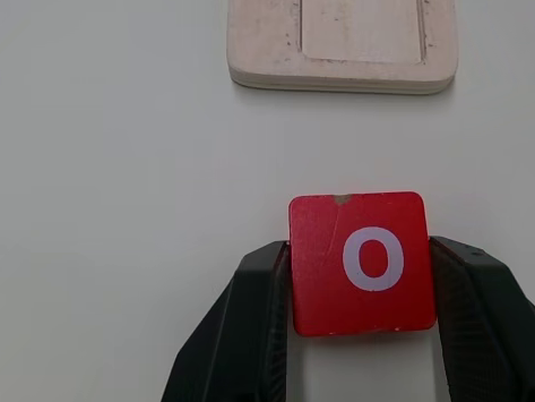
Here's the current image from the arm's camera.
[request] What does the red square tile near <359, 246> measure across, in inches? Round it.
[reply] 1 in, roughly.
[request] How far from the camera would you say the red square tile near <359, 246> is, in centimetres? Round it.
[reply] About 9 cm from the camera.
